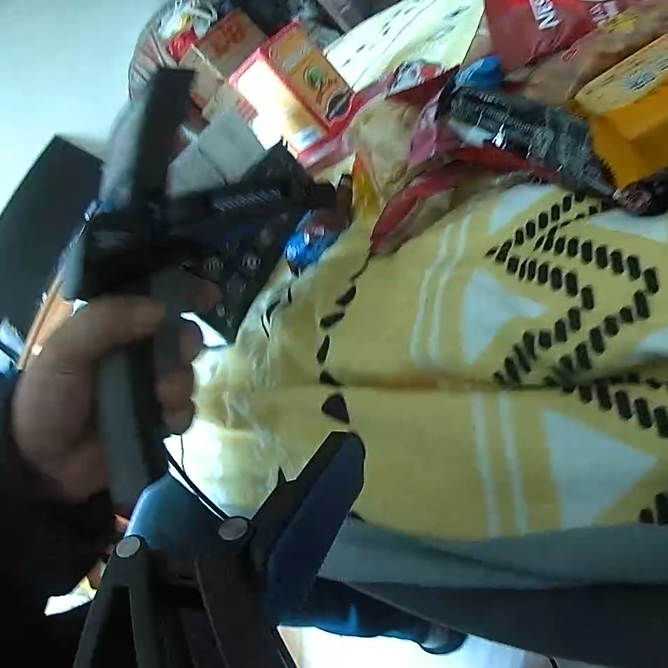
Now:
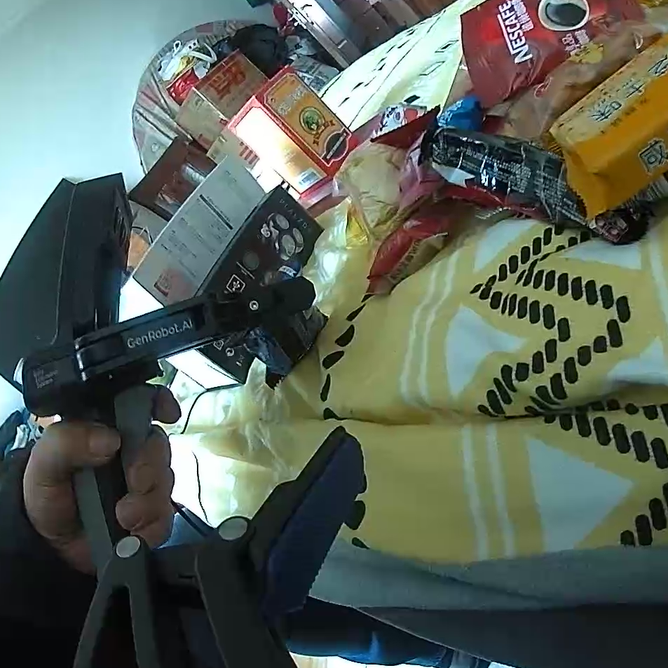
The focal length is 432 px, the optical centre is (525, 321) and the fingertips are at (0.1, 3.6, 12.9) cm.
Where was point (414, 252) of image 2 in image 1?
[418, 213]
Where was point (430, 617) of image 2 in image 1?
[427, 595]
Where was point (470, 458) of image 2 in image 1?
[481, 428]
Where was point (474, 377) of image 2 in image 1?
[492, 342]
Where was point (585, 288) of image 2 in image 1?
[611, 257]
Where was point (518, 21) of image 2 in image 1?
out of view
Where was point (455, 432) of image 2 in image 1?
[464, 400]
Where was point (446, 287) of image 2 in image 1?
[458, 248]
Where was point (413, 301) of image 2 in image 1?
[423, 262]
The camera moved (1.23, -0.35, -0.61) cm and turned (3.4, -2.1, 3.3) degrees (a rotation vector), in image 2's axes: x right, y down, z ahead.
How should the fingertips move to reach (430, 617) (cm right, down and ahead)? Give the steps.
Same point in image 1: (427, 595)
Lens distortion: too large to triangulate
Depth ≈ 14.4 cm
Right of the camera ≈ -3.9 cm
Down from the camera ≈ 12.2 cm
From the fingertips = (right, down, depth) - fingertips = (-3.9, 12.2, 14.4) - (0.1, 3.6, 12.9) = (-4.0, 8.6, 1.5) cm
Between the fingers? no
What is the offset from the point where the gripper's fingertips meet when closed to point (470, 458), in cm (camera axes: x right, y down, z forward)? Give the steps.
Same point in image 1: (481, 428)
Lens distortion: small
Corrected for the turn = (481, 428) rotated by (-3.4, 2.1, -3.3) degrees = (503, 457)
Disparity in x = 503 - 470 = 33 px
Pixels from centre = 503 - 525 = -22 px
Depth = (focal length × move right - pixels from centre × move ahead) / disparity = (432 × 1.23 - (-22) × (-0.61)) / 33 = (531.36 - 13.42) / 33 = 517.94 / 33 = 15.7 cm
Right of the camera ≈ -2.1 cm
Down from the camera ≈ 5.2 cm
From the fingertips = (right, down, depth) - fingertips = (-2.1, 5.2, 15.7) - (0.1, 3.6, 12.9) = (-2.2, 1.6, 2.8) cm
Between the fingers? no
